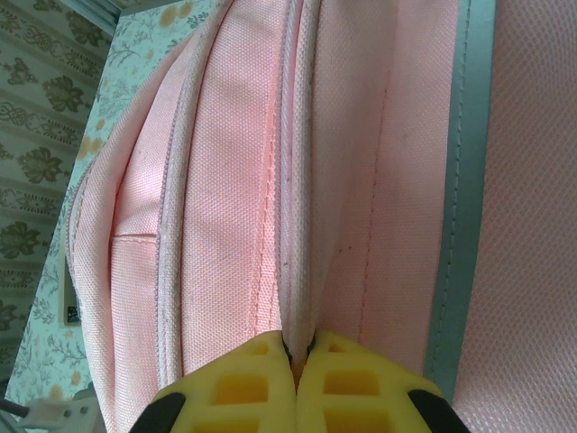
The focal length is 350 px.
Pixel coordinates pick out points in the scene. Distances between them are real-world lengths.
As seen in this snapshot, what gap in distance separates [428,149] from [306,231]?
0.046 meters

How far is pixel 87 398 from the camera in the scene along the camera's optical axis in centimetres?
29.8

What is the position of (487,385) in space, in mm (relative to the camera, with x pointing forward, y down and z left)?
(95, 46, -53)

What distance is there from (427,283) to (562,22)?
7.7 centimetres

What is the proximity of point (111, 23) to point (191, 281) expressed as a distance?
774 millimetres

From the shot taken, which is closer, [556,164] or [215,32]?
[556,164]

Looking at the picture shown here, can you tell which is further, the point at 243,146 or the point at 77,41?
the point at 77,41

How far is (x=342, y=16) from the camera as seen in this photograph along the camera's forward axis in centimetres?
9.3

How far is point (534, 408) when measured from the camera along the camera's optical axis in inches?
3.57

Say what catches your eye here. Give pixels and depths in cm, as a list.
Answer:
- student bag (225, 180): 11.2 cm

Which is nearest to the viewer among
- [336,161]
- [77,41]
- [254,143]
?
[336,161]

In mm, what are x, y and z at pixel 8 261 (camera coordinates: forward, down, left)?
(622, 80, 505)

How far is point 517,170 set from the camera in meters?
0.094

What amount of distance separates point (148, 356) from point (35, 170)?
68.0cm

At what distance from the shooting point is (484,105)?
94mm

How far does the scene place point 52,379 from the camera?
52.2 centimetres

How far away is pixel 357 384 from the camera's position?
70 millimetres

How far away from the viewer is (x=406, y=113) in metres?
0.104
